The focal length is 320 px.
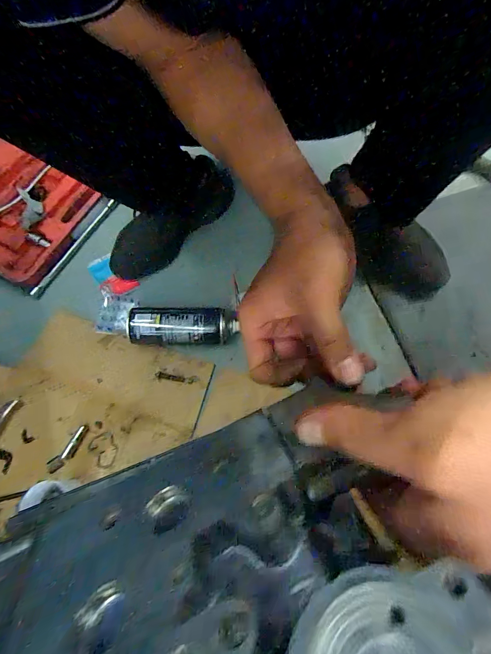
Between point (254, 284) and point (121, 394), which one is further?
point (121, 394)

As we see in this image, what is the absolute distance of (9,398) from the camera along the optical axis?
52.6 cm

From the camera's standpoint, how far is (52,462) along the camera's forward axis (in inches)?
19.85

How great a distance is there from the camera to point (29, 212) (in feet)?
2.19

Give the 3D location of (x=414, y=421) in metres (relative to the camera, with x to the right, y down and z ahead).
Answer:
(0.062, 0.034, 0.120)

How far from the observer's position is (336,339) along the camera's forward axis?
0.687 ft

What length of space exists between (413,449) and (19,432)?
0.60 meters

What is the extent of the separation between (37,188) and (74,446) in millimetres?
556

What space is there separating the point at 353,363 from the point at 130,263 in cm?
49.7

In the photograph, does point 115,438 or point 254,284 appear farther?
point 115,438

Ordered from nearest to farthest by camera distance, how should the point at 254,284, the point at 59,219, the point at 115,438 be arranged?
1. the point at 254,284
2. the point at 115,438
3. the point at 59,219

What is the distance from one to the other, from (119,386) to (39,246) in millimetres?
351

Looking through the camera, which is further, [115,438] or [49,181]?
[49,181]

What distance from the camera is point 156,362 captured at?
21.28 inches

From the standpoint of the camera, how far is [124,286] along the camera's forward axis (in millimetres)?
589

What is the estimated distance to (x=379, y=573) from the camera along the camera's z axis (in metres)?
0.11

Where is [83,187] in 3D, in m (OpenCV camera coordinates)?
(-0.355, -0.306, 0.679)

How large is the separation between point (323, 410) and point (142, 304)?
0.47 m

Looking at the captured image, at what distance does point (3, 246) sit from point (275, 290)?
26.11 inches

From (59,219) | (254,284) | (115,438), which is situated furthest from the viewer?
(59,219)

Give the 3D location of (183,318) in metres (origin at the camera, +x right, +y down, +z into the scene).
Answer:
(-0.101, -0.015, 0.518)

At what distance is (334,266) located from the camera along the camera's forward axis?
21.2 centimetres

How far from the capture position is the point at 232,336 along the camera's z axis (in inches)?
20.86
